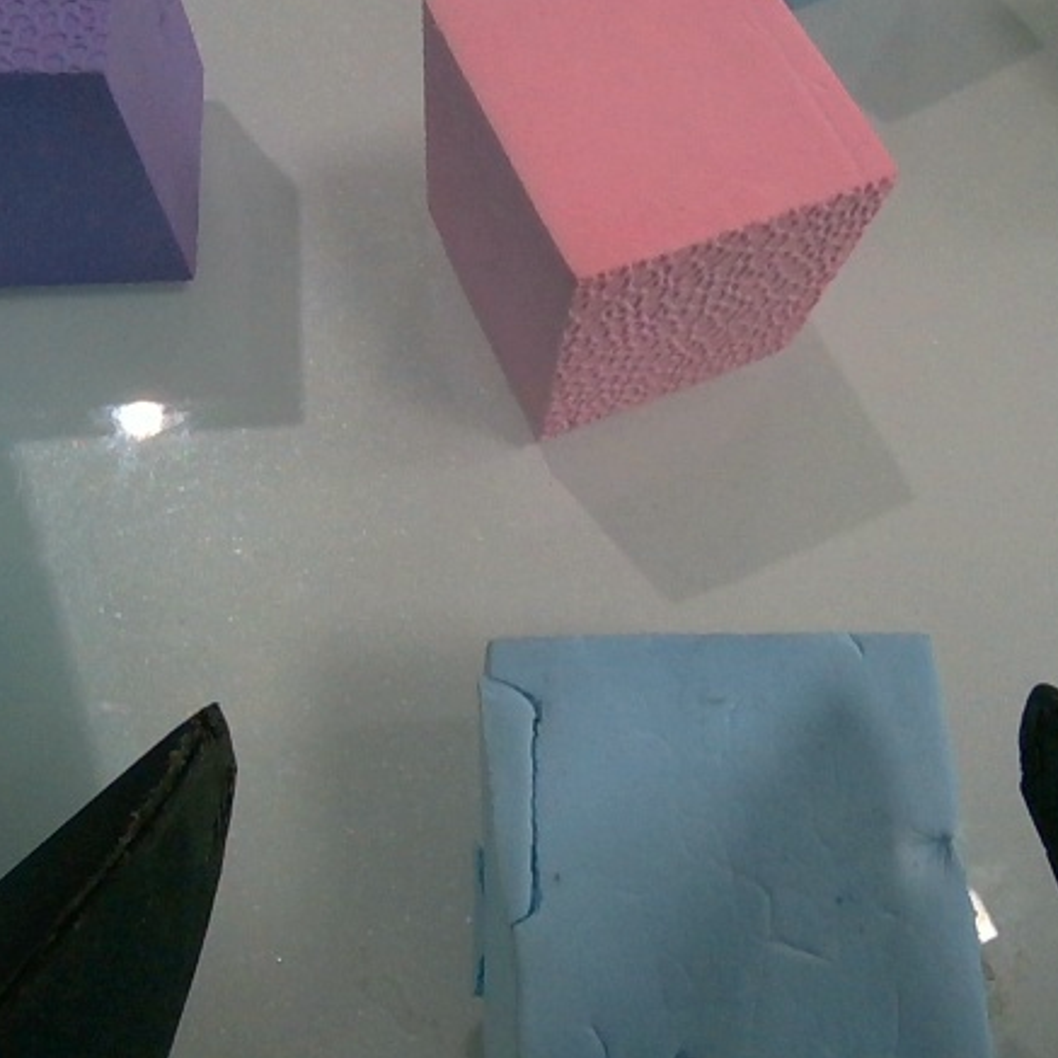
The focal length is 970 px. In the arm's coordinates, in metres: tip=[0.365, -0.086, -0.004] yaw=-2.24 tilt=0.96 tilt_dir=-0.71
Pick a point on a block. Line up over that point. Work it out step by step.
Block: at (654, 170)
Spot straight below the gripper: (572, 729)
Gap right in the image ≈ 0.013 m
Gap up in the image ≈ 0.085 m
Image right, in the arm's axes = (cos(yaw), sin(yaw)) = (cos(-2.24), sin(-2.24)) = (-0.620, -0.784)
Image up, in the arm's axes = (-sin(yaw), cos(yaw)) = (0.784, -0.620)
Move = gap right × image right + gap up × image up = 0.013 × (-0.620, -0.784) + 0.085 × (0.784, -0.620) = (0.059, -0.063) m
New position = tip + move = (0.365, -0.086) + (0.059, -0.063) = (0.424, -0.149) m
Distance to move = √(0.059² + (-0.063)²) = 0.086 m
Lined up before the move (within 0.02 m)? 0.086 ≥ 0.02, so no
